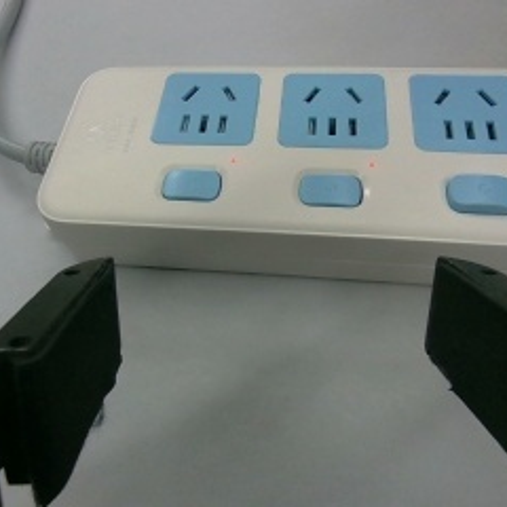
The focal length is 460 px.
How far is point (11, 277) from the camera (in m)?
0.164
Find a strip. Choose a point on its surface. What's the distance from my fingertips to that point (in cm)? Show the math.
Where the fingertips would meet: at (280, 279), depth ≈ 11.2 cm
Strip: at (320, 167), depth ≈ 13.8 cm
Forward = object depth - fingertip depth = 13.8 - 11.2 = 2.6 cm
Right of the fingertips ≈ 1.5 cm
Down from the fingertips ≈ -3.2 cm
Distance = sqrt(forward^2 + right^2 + down^2) = sqrt(2.6^2 + 1.5^2 + (-3.2)^2) = 4.4 cm
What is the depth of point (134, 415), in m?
0.135
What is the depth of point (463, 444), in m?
0.122
